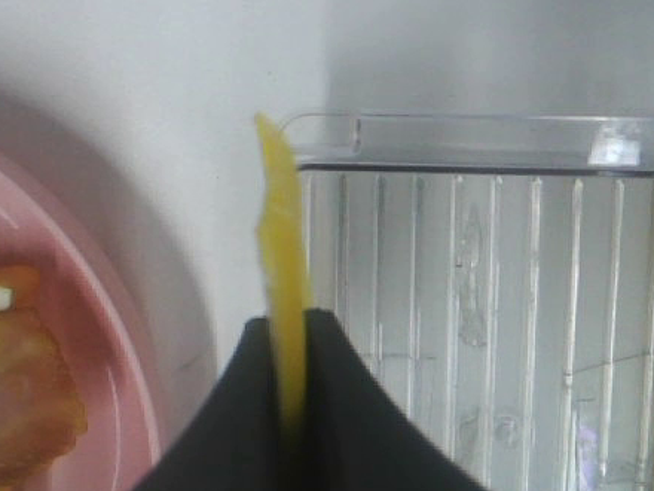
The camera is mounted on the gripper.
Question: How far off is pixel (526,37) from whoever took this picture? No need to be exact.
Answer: 204 millimeters.

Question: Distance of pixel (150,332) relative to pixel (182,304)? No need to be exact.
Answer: 13 millimeters.

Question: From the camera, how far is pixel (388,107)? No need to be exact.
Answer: 209 millimeters.

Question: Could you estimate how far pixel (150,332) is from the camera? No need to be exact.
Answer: 228 millimeters.

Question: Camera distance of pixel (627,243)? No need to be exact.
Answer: 217 millimeters.

